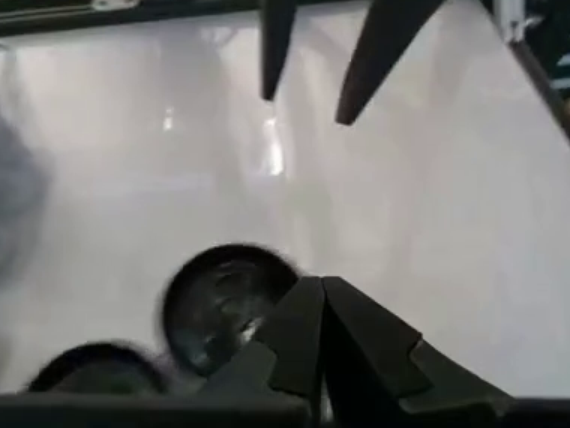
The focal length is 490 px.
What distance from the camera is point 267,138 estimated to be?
1.462ft

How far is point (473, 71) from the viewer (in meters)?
0.495

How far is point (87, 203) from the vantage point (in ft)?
1.340

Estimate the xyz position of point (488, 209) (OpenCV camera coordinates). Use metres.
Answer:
(0.161, -0.003, 0.386)

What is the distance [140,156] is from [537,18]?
1.654 feet

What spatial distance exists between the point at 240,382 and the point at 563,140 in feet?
1.488

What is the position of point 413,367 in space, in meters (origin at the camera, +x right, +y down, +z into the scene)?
(0.017, 0.021, 0.065)

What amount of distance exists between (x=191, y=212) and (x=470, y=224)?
0.222 m

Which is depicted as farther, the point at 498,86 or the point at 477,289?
the point at 498,86

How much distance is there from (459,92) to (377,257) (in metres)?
0.214

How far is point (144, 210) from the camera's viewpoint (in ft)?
1.317

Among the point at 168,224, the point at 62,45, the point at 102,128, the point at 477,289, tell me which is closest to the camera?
the point at 477,289

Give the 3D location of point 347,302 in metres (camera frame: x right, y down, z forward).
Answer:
(0.011, 0.016, 0.089)

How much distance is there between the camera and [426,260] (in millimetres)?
360

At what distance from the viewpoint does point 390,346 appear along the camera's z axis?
7.2 centimetres

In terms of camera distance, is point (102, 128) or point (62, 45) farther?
point (62, 45)

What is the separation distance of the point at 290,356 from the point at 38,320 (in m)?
0.334

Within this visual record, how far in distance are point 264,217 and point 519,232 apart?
0.198 m

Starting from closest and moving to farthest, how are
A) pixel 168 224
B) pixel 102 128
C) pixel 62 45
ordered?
pixel 168 224 < pixel 102 128 < pixel 62 45

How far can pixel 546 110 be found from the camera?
0.453m

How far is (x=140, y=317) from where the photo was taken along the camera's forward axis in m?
0.343

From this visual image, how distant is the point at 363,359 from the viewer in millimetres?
71

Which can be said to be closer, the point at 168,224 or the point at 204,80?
the point at 168,224
